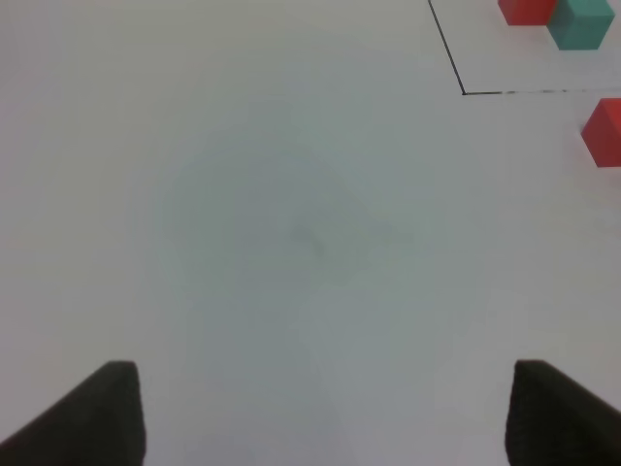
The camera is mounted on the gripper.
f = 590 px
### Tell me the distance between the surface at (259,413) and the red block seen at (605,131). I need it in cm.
31.6

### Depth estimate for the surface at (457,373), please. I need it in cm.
34.4

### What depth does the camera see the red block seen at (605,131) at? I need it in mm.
433

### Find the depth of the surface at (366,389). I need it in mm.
337

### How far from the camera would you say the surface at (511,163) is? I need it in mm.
441

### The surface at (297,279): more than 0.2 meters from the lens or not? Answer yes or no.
Yes

